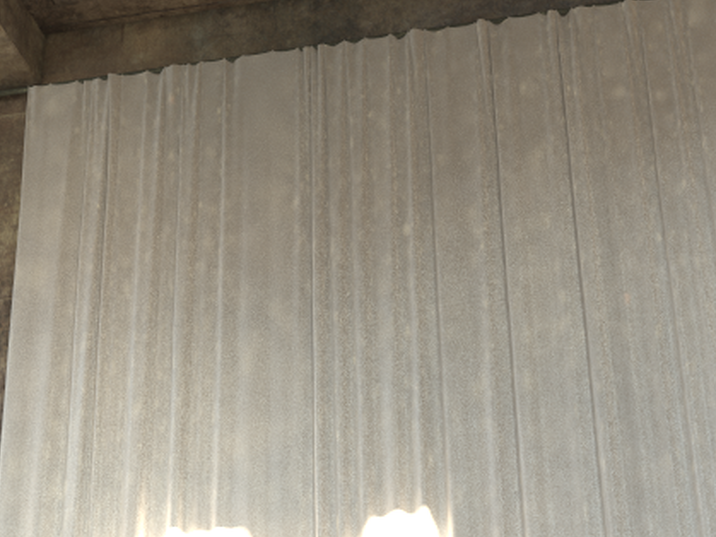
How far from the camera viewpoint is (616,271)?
1150 cm

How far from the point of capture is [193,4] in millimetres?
13584

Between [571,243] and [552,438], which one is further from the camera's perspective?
[571,243]

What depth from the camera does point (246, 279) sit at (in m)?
12.1

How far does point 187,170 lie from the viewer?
41.6ft

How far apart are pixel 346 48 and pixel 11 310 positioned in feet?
11.8

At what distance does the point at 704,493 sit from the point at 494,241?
8.59ft

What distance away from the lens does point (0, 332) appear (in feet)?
41.2

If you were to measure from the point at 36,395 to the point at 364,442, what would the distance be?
2765 millimetres

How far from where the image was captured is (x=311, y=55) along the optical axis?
12980mm

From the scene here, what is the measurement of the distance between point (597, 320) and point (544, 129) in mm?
1797

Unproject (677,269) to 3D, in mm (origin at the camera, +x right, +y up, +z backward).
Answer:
(2411, -13, -11372)

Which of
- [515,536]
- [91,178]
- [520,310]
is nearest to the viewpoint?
[515,536]

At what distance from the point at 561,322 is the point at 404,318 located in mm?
1225

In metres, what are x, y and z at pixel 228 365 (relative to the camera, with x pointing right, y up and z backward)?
(-1.02, -0.76, -11.80)

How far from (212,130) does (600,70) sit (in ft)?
10.7

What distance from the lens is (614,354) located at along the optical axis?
11233 mm

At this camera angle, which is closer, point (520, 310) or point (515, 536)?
point (515, 536)

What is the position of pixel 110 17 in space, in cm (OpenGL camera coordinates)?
(-222, 223, -1372)

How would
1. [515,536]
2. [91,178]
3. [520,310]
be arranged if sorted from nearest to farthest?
[515,536] → [520,310] → [91,178]

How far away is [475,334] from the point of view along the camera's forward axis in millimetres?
11515

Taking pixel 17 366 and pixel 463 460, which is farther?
pixel 17 366

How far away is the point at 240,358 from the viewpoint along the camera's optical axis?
11.8 m
